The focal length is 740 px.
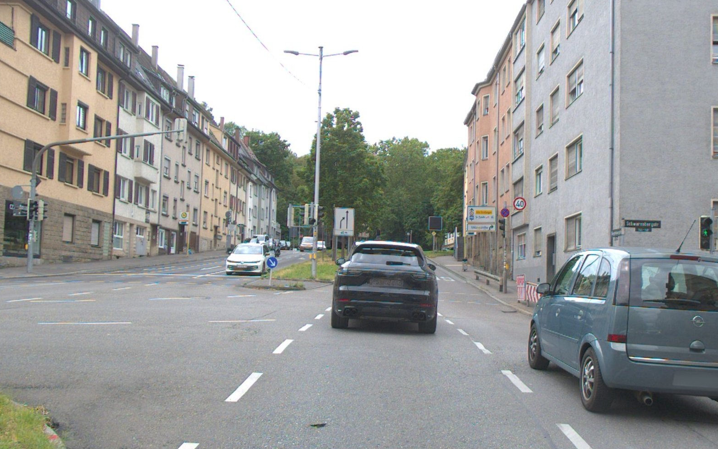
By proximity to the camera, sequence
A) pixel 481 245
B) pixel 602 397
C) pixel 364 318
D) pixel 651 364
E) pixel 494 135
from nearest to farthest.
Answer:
pixel 651 364 < pixel 602 397 < pixel 364 318 < pixel 494 135 < pixel 481 245

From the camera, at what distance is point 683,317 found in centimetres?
632

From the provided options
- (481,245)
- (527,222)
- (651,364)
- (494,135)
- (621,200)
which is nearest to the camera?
(651,364)

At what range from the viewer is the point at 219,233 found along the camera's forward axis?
263 feet

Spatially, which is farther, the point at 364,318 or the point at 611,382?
the point at 364,318

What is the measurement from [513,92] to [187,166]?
35656mm

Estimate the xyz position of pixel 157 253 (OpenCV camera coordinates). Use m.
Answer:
(-15.68, 2.16, 58.21)

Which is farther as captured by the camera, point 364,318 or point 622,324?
point 364,318

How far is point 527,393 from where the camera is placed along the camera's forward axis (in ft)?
25.5

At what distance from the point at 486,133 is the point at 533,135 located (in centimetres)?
1519

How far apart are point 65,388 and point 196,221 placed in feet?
213

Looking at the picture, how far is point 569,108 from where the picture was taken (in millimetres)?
28577

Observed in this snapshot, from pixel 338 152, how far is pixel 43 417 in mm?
42031

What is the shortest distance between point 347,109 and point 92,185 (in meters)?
16.7

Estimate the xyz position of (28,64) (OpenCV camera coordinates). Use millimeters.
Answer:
(-16322, -7531, 37545)

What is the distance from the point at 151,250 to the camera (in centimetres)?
5706

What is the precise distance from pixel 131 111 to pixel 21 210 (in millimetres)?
20305

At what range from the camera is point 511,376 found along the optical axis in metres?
8.88

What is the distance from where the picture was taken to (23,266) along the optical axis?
37085 millimetres

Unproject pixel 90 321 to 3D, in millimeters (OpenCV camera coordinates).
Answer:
(-4694, 1615, 13132)

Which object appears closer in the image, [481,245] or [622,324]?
[622,324]

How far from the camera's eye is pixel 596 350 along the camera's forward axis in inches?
279

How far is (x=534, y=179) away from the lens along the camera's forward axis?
1379 inches
